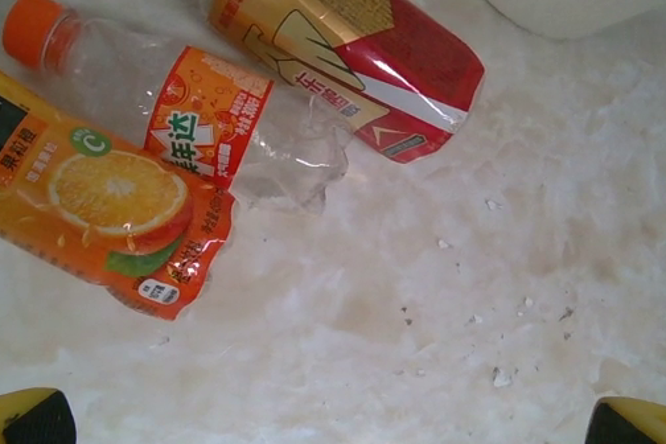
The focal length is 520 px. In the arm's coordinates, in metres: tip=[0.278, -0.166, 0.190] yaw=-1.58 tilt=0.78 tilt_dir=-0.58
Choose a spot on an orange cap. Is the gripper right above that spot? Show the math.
Orange cap: at (32, 29)
Spot straight below the gripper: (156, 357)
Gap right in the picture ≈ -0.064 m
Gap up in the picture ≈ 0.134 m
Picture right, in the arm's axes = (cos(yaw), sin(yaw)) = (cos(-1.58), sin(-1.58)) = (-0.009, -1.000)
Picture up, in the arm's axes = (-sin(yaw), cos(yaw)) = (1.000, -0.009)
Move = gap right × picture right + gap up × picture up = -0.064 × (-0.009, -1.000) + 0.134 × (1.000, -0.009) = (0.135, 0.063) m
Target = tip + move = (0.278, -0.166) + (0.135, 0.063) = (0.413, -0.103) m
Length of the move = √(0.135² + 0.063²) = 0.149 m
Lined up (within 0.02 m)? 0.149 ≥ 0.02, so no
